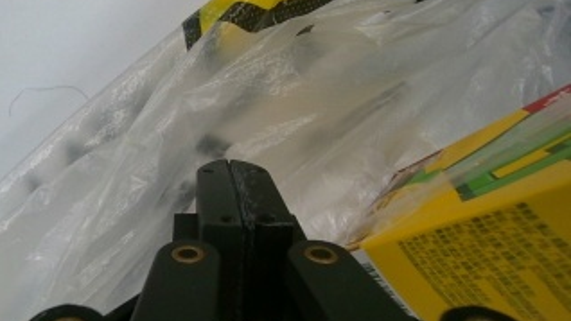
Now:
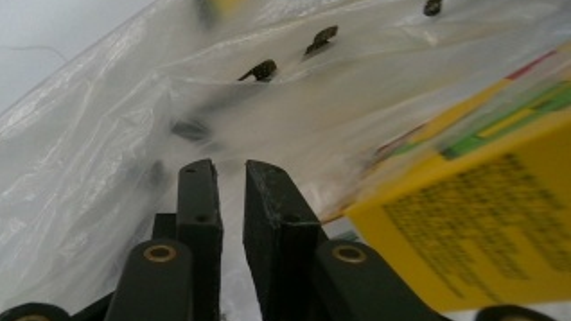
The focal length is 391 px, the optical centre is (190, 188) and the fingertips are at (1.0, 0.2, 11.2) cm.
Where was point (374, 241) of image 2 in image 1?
[389, 273]
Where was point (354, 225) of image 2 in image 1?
[369, 256]
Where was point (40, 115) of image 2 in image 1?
[67, 148]
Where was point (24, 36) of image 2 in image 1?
[48, 77]
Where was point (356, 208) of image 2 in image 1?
[372, 241]
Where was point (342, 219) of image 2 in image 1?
[358, 250]
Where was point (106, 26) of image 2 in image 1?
[125, 62]
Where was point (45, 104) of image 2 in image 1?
[71, 138]
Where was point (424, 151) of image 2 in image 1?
[442, 183]
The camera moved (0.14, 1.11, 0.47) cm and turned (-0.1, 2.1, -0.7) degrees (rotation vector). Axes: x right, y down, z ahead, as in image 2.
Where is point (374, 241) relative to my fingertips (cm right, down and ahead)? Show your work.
Match in image 1: (389, 273)
Lens distortion: small
Without the rotation = (389, 273) rotated by (0.1, -2.1, 0.7) degrees = (370, 273)
Shift in y = 273 − 241 = 32 px
Pixels from centre = 273 − 188 = 85 px
Depth = (focal length × move down − pixels from centre × move ahead) ÷ shift = (391 × 1.11 − 85 × 0.47) ÷ 32 = (434.01 − 39.95) ÷ 32 = 394.06 ÷ 32 = 12.3 cm
Right of the camera = (x − centre x) × depth ÷ focal length = (374 − 190) × 12.3 ÷ 391 = 5.8 cm
Down from the camera = (y − centre y) × depth ÷ focal length = (241 − 188) × 12.3 ÷ 391 = 1.7 cm
From the fingertips = (right, down, depth) − fingertips = (5.8, 1.7, 12.3) − (1.0, 0.2, 11.2) = (4.8, 1.5, 1.1) cm
Between the fingers? maybe
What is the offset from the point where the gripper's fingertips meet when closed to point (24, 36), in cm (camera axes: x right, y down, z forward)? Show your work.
Match in image 1: (48, 77)
Lens distortion: small
Without the rotation = (48, 77) rotated by (0.1, -2.1, 0.7) degrees = (33, 73)
Shift in y = 73 − 36 = 37 px
Pixels from centre = 73 − 188 = -115 px
Depth = (focal length × move down − pixels from centre × move ahead) ÷ shift = (391 × 1.11 − (-115) × 0.47) ÷ 37 = (434.01 − (-54.05)) ÷ 37 = 488.06 ÷ 37 = 13.2 cm
Right of the camera = (x − centre x) × depth ÷ focal length = (24 − 190) × 13.2 ÷ 391 = -5.6 cm
Down from the camera = (y − centre y) × depth ÷ focal length = (36 − 188) × 13.2 ÷ 391 = -5.1 cm
From the fingertips = (right, down, depth) − fingertips = (-5.6, -5.1, 13.2) − (1.0, 0.2, 11.2) = (-6.6, -5.3, 2.0) cm
Between the fingers? no
